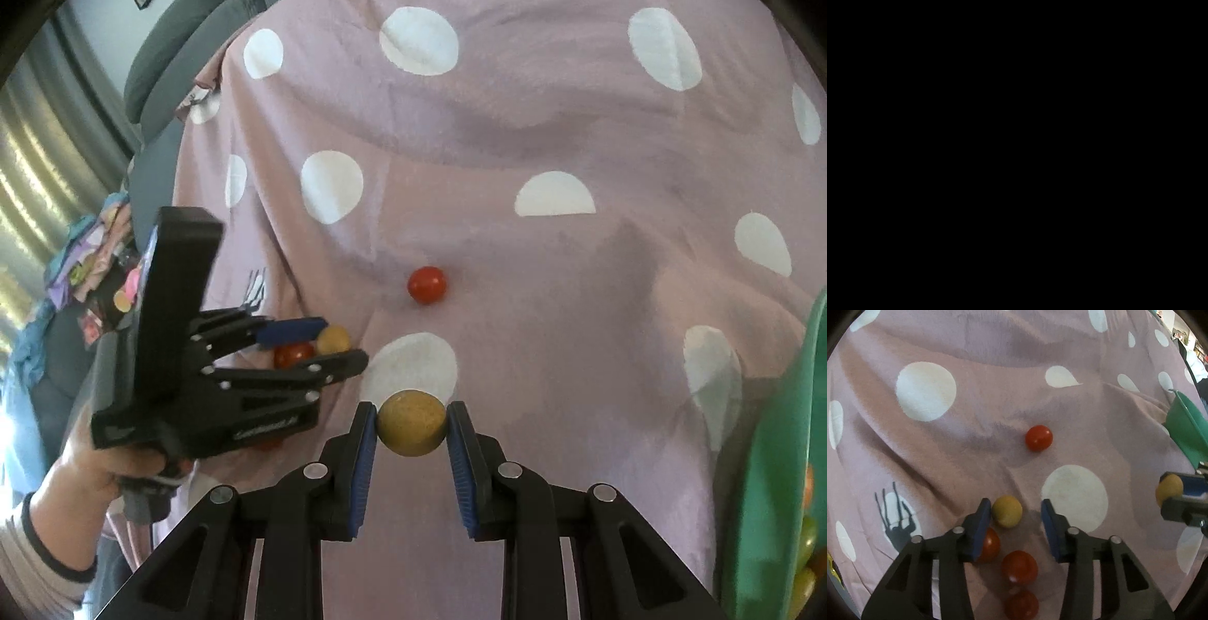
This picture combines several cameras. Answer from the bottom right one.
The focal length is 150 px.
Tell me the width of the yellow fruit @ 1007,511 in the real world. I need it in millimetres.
27 millimetres.
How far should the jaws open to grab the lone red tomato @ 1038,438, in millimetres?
31 millimetres.
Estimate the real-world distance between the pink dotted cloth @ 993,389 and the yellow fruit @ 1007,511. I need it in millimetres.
128 millimetres.
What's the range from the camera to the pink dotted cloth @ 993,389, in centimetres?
14.6 centimetres.
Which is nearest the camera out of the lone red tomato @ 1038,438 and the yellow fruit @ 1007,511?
The yellow fruit.
